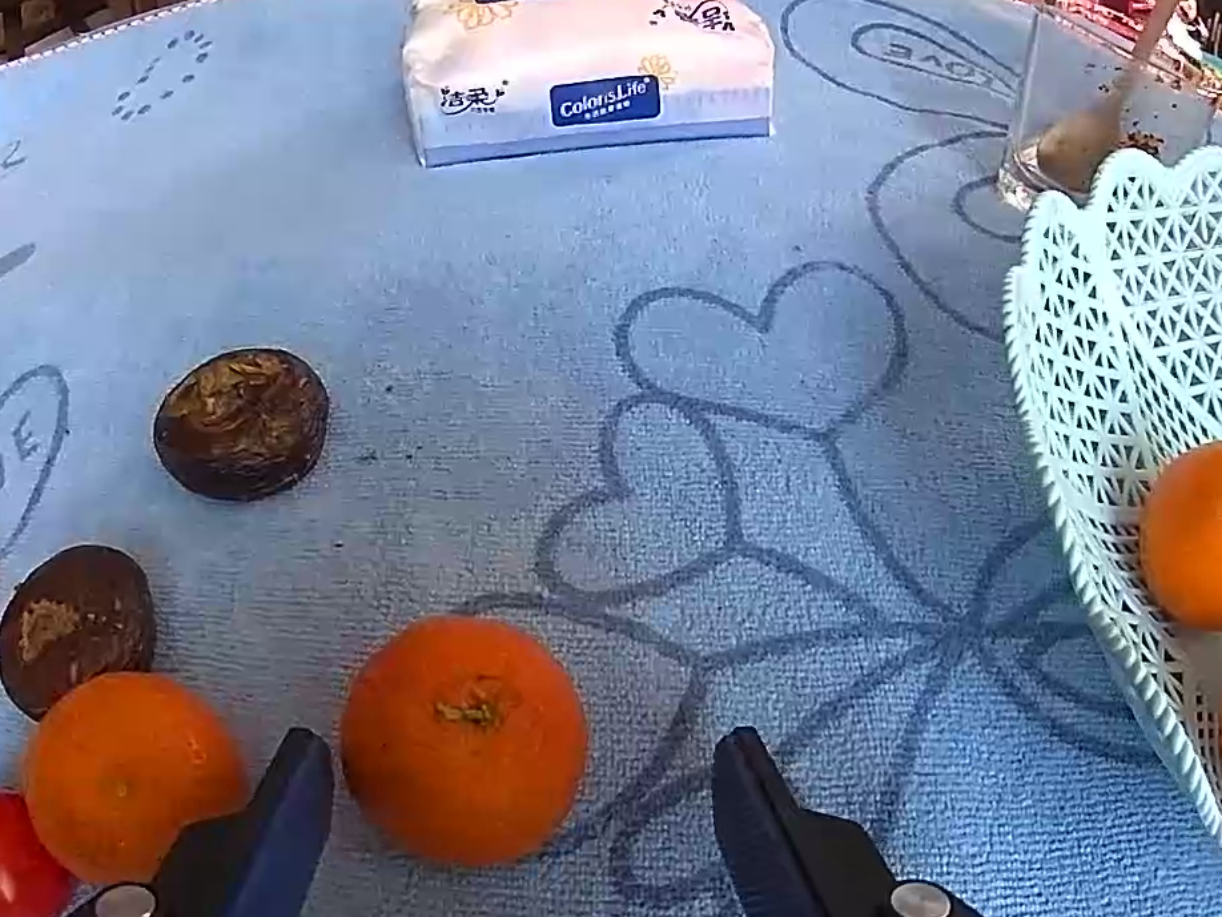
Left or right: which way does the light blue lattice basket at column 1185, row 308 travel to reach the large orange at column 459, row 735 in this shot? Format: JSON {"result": "left"}
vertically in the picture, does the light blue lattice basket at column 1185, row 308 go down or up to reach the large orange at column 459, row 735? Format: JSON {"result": "down"}
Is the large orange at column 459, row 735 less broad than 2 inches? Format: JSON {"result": true}
